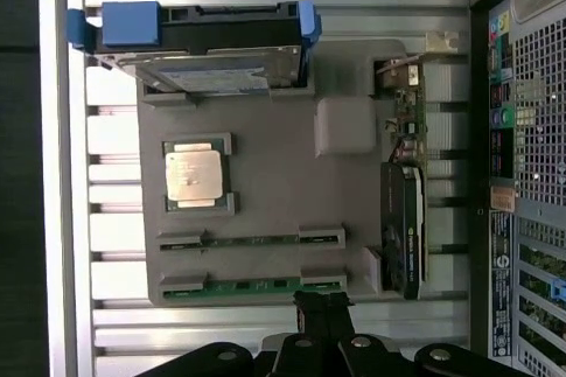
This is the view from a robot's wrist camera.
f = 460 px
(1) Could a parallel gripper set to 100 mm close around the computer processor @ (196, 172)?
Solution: yes
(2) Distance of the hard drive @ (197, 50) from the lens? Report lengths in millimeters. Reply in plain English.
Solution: The hard drive @ (197, 50) sits about 221 mm away.
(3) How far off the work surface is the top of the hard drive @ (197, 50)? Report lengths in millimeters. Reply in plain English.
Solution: Its top is 166 mm up.
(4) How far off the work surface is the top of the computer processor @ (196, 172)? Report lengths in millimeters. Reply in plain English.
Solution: It reaches 23 mm.
